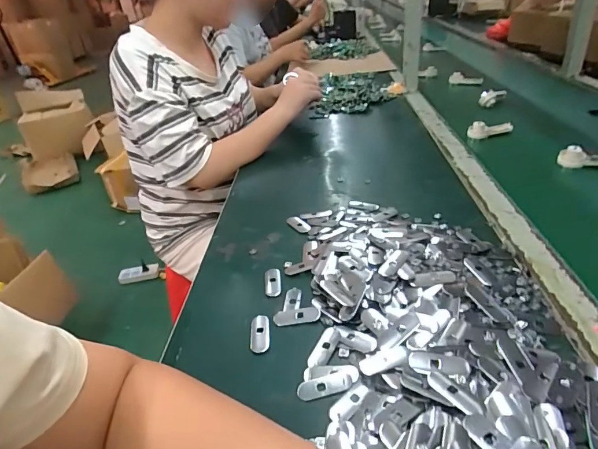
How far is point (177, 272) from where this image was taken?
0.982m

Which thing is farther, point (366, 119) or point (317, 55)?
point (317, 55)

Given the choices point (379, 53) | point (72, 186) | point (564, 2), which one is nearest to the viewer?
point (564, 2)

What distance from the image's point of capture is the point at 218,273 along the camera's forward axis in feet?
1.786

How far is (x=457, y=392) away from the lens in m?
0.338

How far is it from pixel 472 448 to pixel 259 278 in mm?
303

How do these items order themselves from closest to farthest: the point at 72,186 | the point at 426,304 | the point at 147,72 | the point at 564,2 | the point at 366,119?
the point at 426,304
the point at 147,72
the point at 366,119
the point at 564,2
the point at 72,186

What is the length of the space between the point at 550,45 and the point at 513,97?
1.518 ft

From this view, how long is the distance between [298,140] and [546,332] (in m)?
0.682

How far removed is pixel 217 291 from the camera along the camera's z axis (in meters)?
0.511

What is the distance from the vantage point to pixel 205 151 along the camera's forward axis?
78.9cm

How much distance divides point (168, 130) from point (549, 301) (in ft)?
2.160

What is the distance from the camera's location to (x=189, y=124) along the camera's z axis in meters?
0.776

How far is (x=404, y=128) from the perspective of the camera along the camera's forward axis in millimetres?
887

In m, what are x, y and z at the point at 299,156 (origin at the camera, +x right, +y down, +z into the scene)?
(0.002, -0.142, 0.846)

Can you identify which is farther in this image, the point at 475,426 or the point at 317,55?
the point at 317,55

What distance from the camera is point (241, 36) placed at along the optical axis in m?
1.340

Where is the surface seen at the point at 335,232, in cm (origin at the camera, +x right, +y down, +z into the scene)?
(5.1, 1.2, 56.9)

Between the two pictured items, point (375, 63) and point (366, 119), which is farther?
point (375, 63)

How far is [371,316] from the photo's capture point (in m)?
0.424

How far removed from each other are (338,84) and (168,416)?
3.783 feet

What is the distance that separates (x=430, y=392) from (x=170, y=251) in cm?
76.2

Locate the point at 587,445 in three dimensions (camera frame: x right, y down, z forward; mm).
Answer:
(211, 162, 297)
